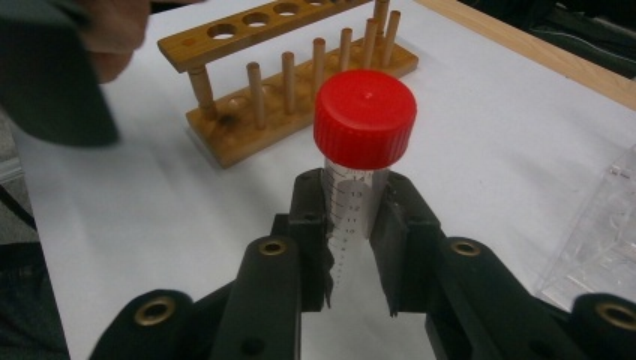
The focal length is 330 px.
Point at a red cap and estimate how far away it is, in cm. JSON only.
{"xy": [366, 117], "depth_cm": 5.2}
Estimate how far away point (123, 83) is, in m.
0.341
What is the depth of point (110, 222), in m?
0.237
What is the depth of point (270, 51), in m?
0.385
